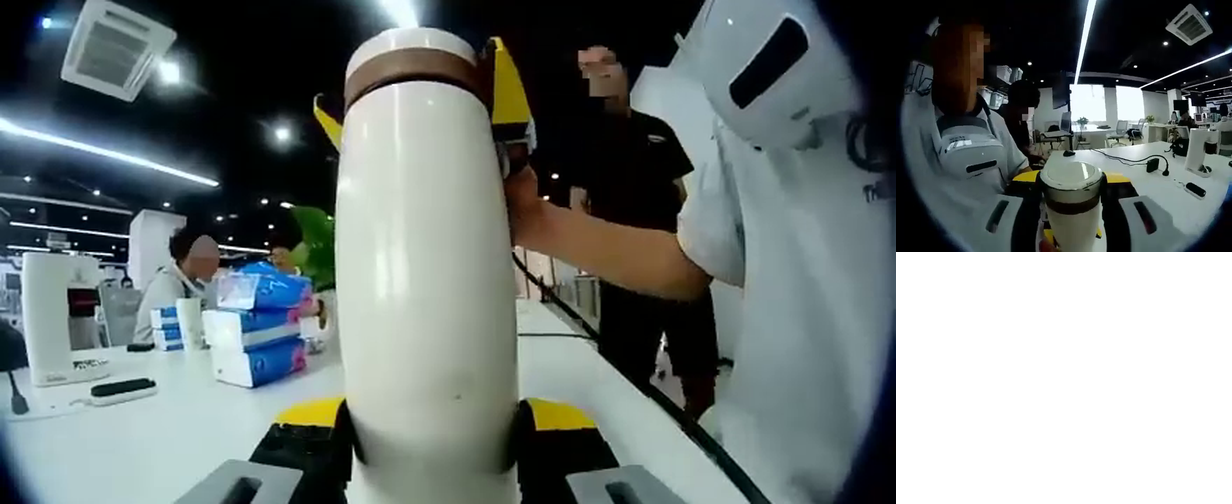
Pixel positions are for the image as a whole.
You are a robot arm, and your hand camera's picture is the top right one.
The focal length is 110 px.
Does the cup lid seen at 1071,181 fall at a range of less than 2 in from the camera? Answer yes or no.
No.
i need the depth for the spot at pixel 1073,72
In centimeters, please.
About 409.4 cm.
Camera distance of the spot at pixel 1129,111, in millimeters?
About 4853 mm.
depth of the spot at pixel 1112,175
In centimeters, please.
About 9.1 cm.
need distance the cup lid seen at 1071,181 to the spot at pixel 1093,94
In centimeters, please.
About 521.9 cm.
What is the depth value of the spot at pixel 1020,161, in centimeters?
About 43.2 cm.
